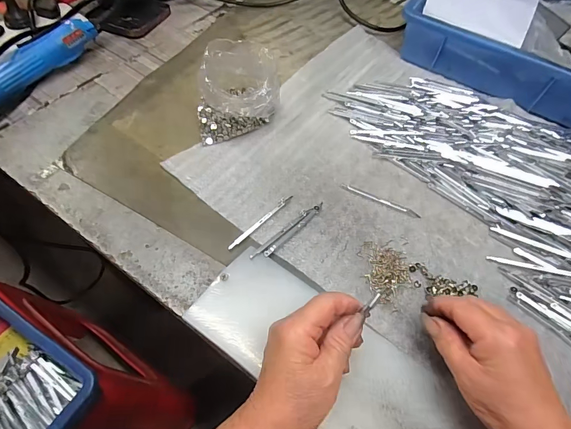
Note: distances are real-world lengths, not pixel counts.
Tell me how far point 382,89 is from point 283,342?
0.37 metres

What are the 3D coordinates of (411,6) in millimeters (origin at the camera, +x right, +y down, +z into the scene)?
(175, -288, 485)

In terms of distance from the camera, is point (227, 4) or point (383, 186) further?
point (227, 4)

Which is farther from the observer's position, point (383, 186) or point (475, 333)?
point (383, 186)

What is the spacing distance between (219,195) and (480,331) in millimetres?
272

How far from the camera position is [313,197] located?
0.40 metres

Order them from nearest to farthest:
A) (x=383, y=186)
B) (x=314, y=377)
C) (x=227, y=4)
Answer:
(x=314, y=377) → (x=383, y=186) → (x=227, y=4)

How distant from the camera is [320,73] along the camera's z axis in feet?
1.67

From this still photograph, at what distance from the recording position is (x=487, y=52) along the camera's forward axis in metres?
0.47

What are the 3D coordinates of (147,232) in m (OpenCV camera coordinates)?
(-0.142, 0.019, 0.359)

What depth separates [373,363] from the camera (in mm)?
303

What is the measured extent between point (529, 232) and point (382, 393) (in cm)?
24.1

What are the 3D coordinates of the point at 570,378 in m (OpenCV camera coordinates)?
(0.254, 0.146, 0.311)

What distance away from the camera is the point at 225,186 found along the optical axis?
39.2cm

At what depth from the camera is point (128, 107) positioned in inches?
17.64

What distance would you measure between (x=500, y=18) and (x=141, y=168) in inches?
19.51

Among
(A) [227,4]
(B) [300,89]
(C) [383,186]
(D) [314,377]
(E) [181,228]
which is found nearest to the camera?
(D) [314,377]

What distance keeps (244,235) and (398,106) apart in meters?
0.26

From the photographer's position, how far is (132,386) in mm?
495

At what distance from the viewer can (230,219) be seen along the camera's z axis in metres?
0.37

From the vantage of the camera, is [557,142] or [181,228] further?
[557,142]

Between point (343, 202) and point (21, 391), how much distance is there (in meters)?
0.41

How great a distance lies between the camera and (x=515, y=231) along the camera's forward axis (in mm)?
383
